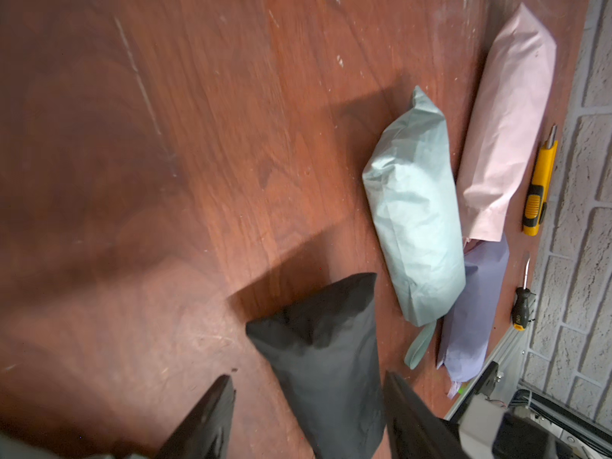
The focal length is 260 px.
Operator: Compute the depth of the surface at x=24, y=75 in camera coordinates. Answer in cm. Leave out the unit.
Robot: 8
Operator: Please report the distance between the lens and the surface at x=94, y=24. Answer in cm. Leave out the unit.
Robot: 9
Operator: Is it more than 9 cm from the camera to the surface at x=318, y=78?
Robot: yep
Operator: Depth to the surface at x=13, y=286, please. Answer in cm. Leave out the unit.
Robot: 9
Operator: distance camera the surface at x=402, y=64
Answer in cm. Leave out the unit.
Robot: 18
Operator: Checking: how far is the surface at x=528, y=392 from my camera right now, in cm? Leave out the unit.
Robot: 65
